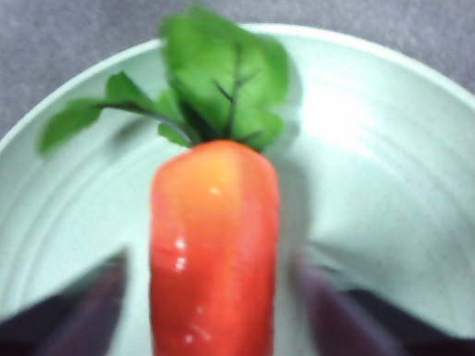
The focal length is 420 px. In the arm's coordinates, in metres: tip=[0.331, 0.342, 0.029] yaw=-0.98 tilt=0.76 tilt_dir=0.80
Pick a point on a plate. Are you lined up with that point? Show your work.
Plate: at (387, 158)
Going straight down, the gripper lands at: (213, 256)
Gap right in the picture ≈ 0.058 m
Gap up in the picture ≈ 0.033 m
Picture right, in the arm's axes = (cos(yaw), sin(yaw)) = (cos(-0.98), sin(-0.98)) = (0.557, -0.830)
Picture up, in the arm's axes = (-sin(yaw), cos(yaw)) = (0.830, 0.557)
Move = gap right × picture right + gap up × picture up = 0.058 × (0.557, -0.830) + 0.033 × (0.830, 0.557) = (0.060, -0.030) m
Goal = tip + move = (0.331, 0.342) + (0.060, -0.030) = (0.391, 0.312) m
Distance to move = √(0.060² + (-0.030)²) = 0.067 m
Lined up (within 0.02 m)? 0.067 ≥ 0.02, so no
